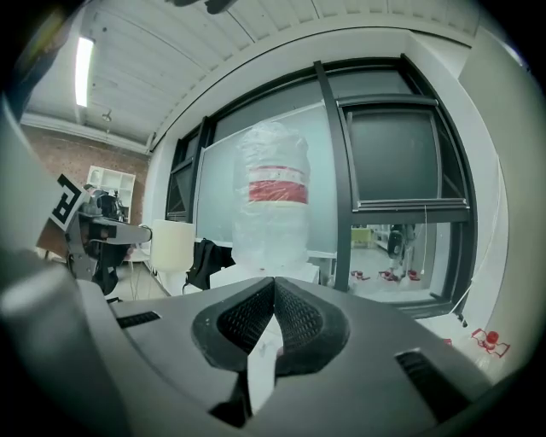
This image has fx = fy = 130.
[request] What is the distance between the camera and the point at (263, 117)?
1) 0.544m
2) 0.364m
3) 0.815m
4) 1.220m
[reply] 4)
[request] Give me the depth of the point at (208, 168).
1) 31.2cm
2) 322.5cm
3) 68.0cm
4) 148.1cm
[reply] 4)
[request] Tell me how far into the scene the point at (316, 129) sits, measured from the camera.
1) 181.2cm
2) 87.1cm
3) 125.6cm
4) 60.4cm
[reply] 2)
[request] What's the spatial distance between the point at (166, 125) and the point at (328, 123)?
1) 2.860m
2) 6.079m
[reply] 1)
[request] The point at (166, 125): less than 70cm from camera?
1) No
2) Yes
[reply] 1)
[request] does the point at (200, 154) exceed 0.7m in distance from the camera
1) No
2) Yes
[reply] 2)
